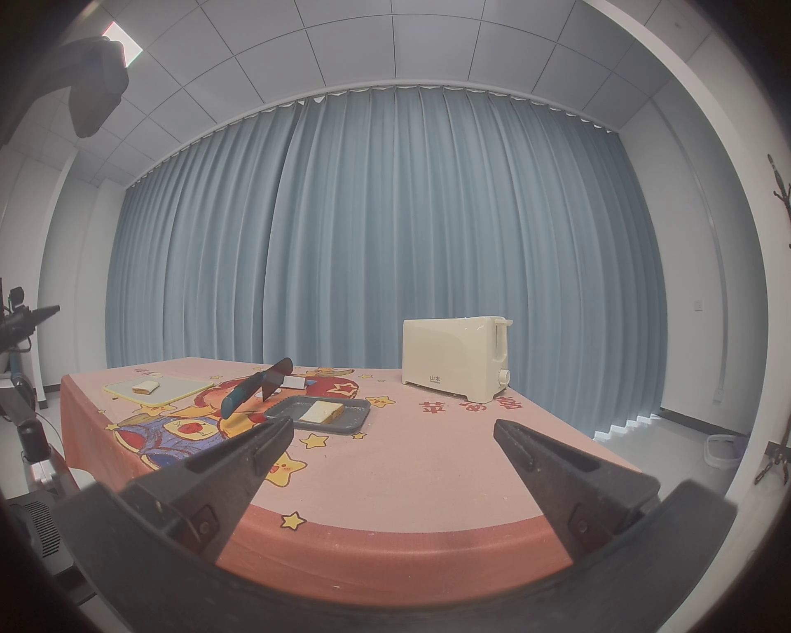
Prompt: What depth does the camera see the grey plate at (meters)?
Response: 0.300 metres.

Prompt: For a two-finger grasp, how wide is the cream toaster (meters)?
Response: 0.147 metres.

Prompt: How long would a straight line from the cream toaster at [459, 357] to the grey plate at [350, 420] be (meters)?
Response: 0.226 metres.

